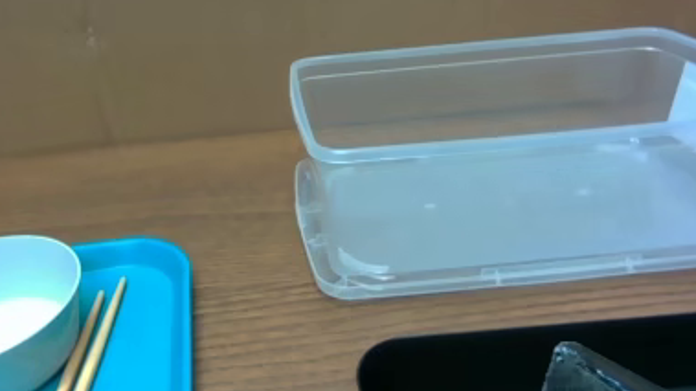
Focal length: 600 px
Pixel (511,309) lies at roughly 15.5 inches from the camera.
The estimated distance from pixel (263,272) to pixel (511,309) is 6.5 inches.
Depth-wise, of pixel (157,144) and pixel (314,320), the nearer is pixel (314,320).
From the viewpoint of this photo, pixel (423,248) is 16.1 inches away.
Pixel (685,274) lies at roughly 16.6 inches from the camera.
